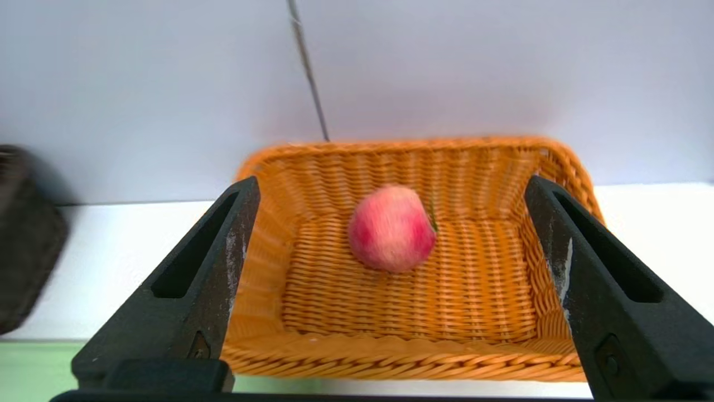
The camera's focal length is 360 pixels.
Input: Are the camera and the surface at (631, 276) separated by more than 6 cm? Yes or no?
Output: Yes
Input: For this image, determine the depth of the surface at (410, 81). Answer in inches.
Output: Around 11.3 in
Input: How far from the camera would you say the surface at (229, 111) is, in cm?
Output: Around 31.8 cm
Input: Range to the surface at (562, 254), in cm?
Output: Around 9.7 cm
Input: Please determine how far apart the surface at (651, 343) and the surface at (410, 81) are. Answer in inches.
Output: Around 10.0 in
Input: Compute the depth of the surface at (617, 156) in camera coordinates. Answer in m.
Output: Around 0.347 m
